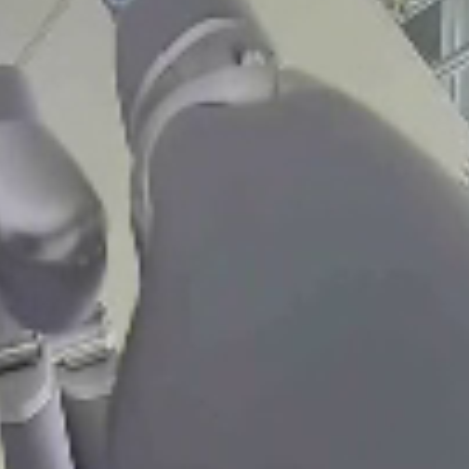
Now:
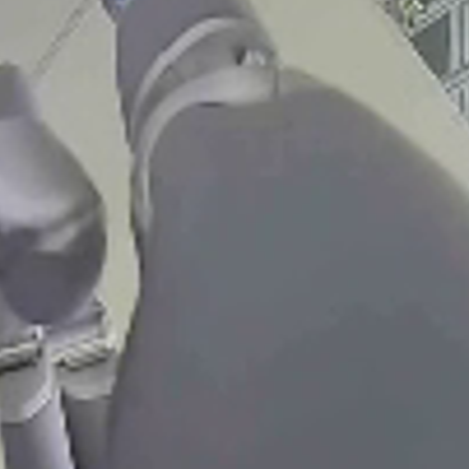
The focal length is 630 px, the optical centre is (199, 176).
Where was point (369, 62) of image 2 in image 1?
[364, 55]
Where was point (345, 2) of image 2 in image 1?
out of view
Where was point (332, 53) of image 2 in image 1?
[321, 36]
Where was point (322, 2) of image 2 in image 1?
out of view
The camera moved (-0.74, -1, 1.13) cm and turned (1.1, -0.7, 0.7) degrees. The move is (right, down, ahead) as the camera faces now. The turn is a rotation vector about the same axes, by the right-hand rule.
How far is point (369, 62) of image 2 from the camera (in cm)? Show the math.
In image 1: (364, 55)
Lens distortion: too large to triangulate
Depth by eye ≈ 135.4 cm
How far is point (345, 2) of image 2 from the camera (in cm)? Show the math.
In image 1: out of view, so can't triangulate
Depth by eye ≈ 133.9 cm
